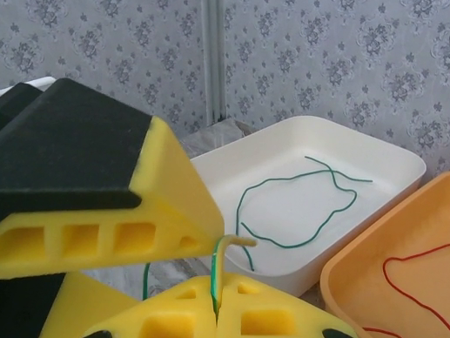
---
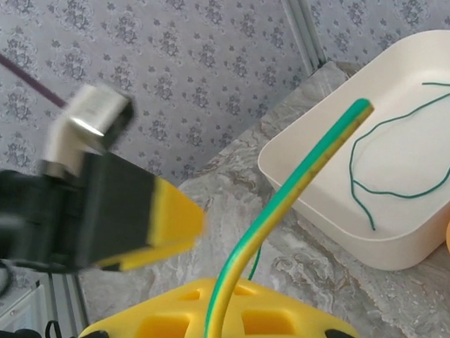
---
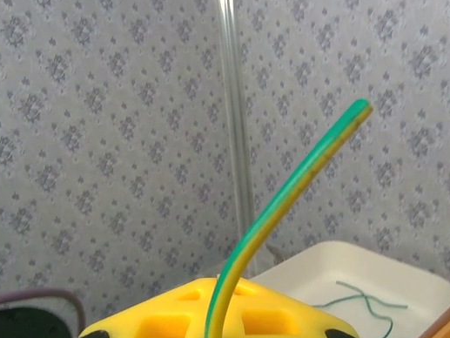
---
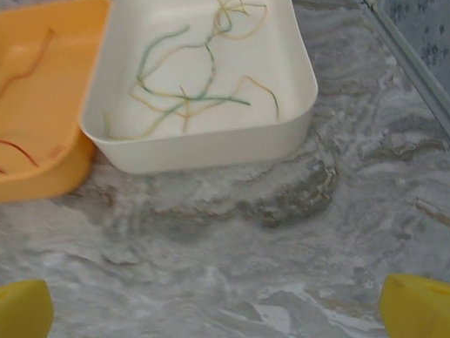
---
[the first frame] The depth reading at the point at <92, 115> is 8.8cm.
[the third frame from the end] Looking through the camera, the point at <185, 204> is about 18.4cm away.
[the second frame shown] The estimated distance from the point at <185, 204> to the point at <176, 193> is 0.8cm.
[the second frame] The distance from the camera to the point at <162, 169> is 74.1cm.
